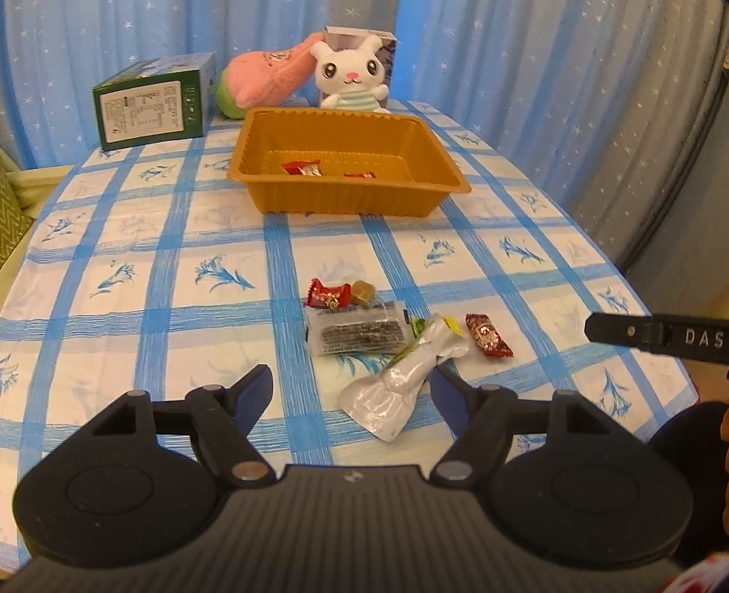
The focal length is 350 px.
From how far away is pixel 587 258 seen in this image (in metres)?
0.441

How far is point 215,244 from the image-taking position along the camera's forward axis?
350mm

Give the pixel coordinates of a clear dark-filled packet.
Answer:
(357,335)

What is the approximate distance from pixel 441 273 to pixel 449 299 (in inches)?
1.47

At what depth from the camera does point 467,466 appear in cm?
6.2

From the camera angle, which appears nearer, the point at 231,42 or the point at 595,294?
the point at 595,294

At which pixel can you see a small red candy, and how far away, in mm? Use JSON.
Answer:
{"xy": [328, 295], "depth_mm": 300}

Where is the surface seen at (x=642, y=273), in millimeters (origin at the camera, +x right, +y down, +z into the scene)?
(1127, -83, 1070)

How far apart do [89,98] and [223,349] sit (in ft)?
3.591

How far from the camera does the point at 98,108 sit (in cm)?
40.4

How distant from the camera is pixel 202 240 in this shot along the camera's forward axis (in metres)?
0.350

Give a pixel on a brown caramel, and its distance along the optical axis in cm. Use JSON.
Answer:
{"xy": [363, 291], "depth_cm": 31.9}

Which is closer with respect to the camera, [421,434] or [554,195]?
[421,434]

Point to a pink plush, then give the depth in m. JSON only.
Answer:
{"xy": [264, 80], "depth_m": 0.529}

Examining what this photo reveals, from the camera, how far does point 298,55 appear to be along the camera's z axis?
54.3 cm

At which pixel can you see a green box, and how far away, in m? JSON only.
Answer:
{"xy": [152, 101], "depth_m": 0.440}

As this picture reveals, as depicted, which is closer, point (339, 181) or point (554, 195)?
point (339, 181)

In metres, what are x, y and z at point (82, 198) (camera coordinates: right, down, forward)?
(-0.409, -0.140, 0.368)

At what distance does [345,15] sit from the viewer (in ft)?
2.019

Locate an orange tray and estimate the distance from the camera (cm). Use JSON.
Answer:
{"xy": [348, 194], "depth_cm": 38.0}

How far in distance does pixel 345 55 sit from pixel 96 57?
823 millimetres

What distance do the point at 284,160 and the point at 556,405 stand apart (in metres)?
0.489

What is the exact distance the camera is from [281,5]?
63.7 centimetres
